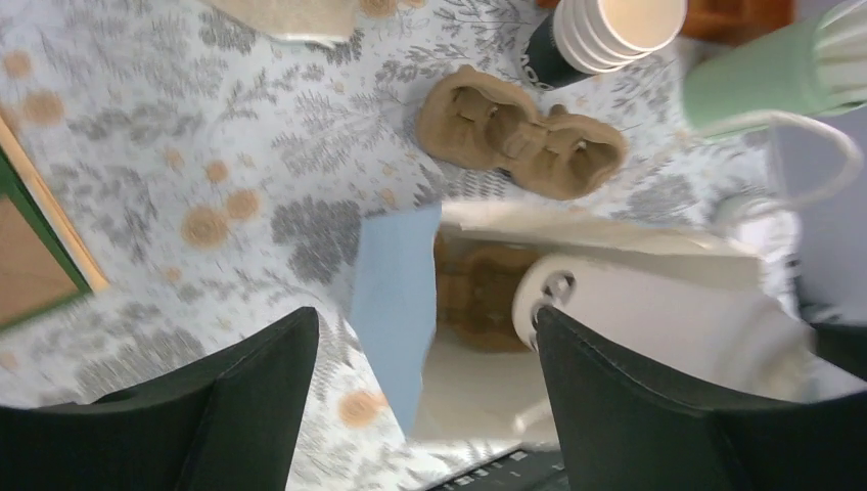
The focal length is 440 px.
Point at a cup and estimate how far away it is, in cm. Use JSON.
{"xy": [636, 26], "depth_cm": 35.7}
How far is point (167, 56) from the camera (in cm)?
40.0
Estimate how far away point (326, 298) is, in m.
0.451
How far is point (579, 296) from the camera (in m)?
0.230
